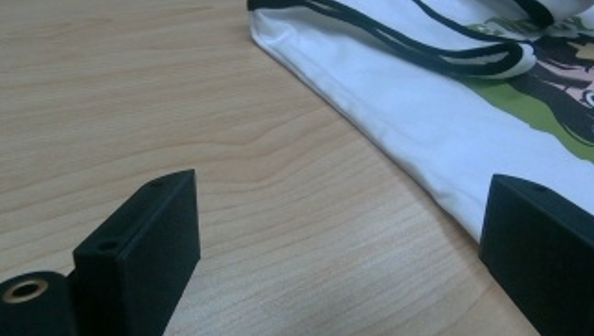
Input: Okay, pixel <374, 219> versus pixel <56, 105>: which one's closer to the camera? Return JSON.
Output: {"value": "pixel <374, 219>"}
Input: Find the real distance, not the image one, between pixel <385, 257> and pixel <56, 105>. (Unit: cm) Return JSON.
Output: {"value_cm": 17.6}
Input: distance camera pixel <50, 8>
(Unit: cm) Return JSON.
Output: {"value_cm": 28.4}
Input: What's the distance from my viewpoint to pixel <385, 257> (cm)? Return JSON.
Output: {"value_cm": 14.6}
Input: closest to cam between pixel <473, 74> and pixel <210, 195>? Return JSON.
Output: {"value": "pixel <210, 195>"}
